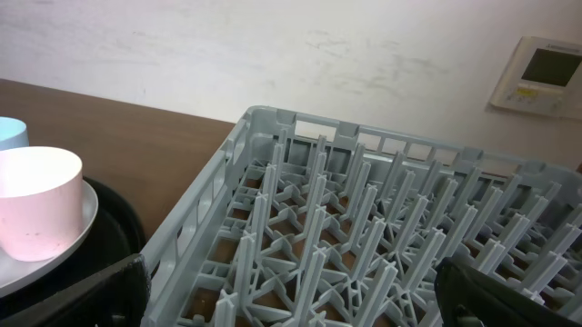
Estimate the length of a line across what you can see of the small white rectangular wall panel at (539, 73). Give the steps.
Actual size ≈ 12.9 cm
Edge pixels: (532, 112), (546, 38)
Size in pixels = √((546 - 532)² + (112 - 38)²) = 75 px
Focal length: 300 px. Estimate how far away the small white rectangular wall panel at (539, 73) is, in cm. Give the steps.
Depth = focal length × actual size / size in pixels = 300 × 12.9 / 75 = 51.6 cm
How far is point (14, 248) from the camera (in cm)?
25.1
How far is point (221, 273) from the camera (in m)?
0.28
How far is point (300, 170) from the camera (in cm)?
47.3
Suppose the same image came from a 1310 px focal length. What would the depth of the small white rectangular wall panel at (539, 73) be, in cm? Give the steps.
Depth = focal length × actual size / size in pixels = 1310 × 12.9 / 75 = 225.3 cm
